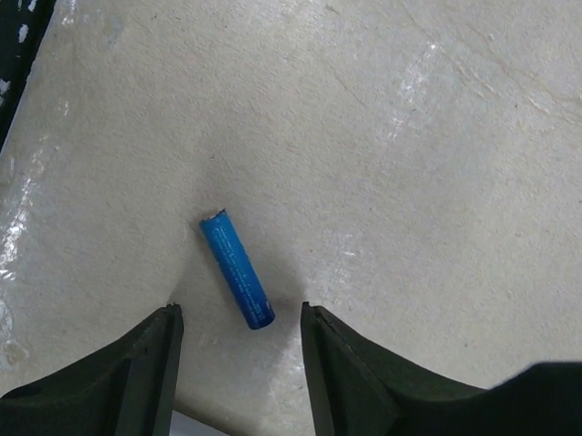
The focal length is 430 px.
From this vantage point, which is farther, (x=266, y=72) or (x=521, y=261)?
(x=521, y=261)

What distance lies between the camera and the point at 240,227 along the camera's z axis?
0.495 ft

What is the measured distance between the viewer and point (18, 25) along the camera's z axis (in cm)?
12.3

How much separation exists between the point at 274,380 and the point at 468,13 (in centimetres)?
15.0

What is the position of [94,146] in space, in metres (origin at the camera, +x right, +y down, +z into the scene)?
(-0.065, -0.023, 0.136)

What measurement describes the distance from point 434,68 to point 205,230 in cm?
9.8

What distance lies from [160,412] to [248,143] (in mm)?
87

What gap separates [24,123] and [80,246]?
0.143 feet

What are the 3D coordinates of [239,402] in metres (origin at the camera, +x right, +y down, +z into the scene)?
(-0.020, 0.070, 0.162)

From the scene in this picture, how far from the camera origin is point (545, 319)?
18.6 cm

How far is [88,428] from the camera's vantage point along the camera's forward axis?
0.185 feet

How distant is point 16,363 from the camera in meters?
0.141

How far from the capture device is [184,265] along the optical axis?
0.488 feet

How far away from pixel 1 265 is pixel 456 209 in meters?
0.163

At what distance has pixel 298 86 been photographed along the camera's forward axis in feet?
0.485

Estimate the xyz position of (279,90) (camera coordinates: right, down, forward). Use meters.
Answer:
(-0.004, -0.043, 0.146)

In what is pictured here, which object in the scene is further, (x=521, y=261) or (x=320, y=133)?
(x=521, y=261)

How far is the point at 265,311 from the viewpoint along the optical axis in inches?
5.93

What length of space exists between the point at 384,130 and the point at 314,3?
0.160 feet

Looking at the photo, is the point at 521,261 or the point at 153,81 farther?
the point at 521,261

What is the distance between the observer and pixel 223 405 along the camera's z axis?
0.526 ft
